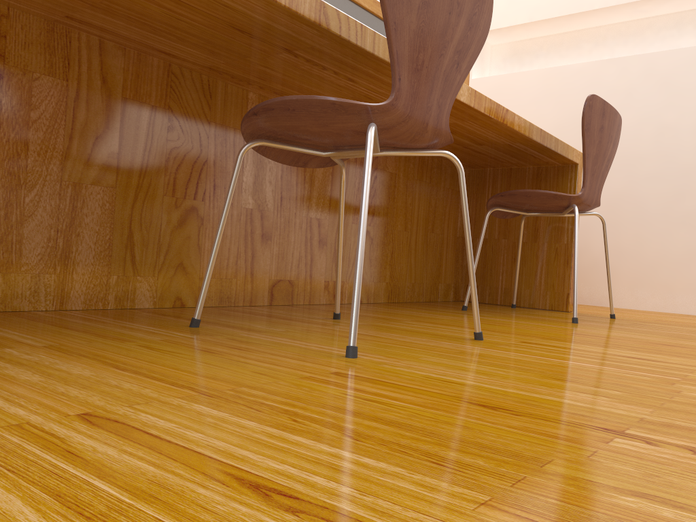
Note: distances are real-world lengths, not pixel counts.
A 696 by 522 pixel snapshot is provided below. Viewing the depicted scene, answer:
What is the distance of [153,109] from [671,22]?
2.74 meters

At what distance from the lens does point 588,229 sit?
117 inches

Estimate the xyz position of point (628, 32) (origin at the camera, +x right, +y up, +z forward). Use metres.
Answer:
(1.44, 1.17, 3.10)

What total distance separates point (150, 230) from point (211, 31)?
0.46 metres

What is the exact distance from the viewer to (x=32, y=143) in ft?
3.75

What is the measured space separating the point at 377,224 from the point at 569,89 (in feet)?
5.34

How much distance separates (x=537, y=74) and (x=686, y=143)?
0.83 meters

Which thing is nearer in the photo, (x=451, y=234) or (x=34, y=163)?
(x=34, y=163)

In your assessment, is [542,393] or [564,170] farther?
[564,170]

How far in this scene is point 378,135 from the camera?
1.03 meters

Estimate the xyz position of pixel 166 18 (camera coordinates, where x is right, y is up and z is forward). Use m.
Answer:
(-0.33, 0.44, 1.10)

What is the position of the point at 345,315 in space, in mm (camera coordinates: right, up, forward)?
(-6, -137, 1528)

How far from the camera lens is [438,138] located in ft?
3.67

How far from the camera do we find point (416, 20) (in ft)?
3.18

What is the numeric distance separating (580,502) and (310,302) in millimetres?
1445

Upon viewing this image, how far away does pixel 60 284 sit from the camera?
1198 mm

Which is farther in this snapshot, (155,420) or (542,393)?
(542,393)

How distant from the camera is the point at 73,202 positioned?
121 cm

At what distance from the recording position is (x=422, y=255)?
89.5 inches

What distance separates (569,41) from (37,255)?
303 cm

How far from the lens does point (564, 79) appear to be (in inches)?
121

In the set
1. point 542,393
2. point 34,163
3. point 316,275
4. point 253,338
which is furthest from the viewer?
point 316,275

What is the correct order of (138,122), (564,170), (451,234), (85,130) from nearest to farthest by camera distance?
(85,130), (138,122), (564,170), (451,234)
